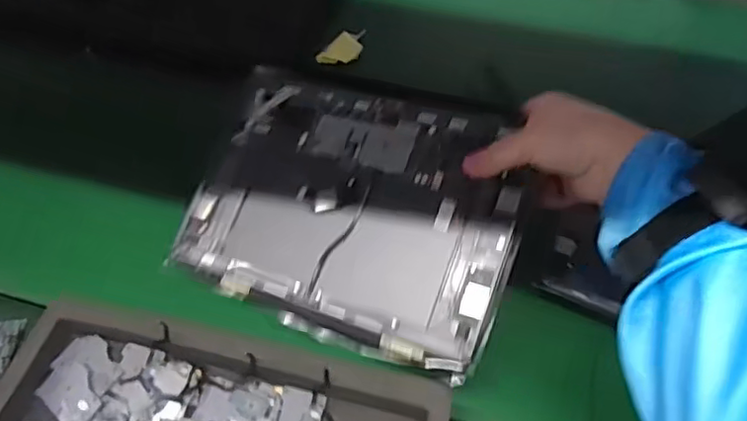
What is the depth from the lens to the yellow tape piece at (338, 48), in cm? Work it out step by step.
Opposite edges: (316, 54), (361, 52)
Physical size parallel to the image plane: about 5.2 cm
Apparent size = sqrt((361 - 316)^2 + (54 - 52)^2) = 45 px
Focal length: about 610 px
Distance from the camera = focal length * physical size / apparent size = 610 * 5.2 / 45 = 70.5 cm
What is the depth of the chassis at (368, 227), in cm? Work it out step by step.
Opposite edges: (198, 185), (504, 290)
Physical size parallel to the image plane: about 24.0 cm
Apparent size = sqrt((504 - 198)^2 + (290 - 185)^2) = 324 px
Distance from the camera = focal length * physical size / apparent size = 610 * 24.0 / 324 = 45.2 cm
